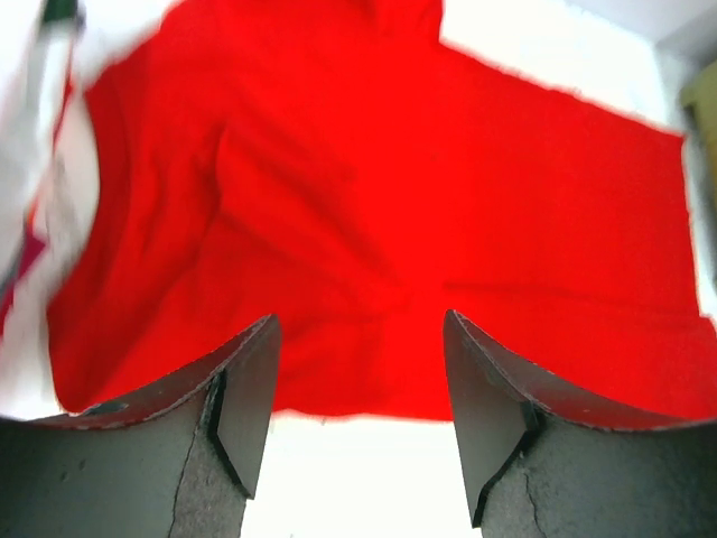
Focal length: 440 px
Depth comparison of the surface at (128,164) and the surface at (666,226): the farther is the surface at (666,226).
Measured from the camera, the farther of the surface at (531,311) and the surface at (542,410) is the surface at (531,311).
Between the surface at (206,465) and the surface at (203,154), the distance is 27 cm.
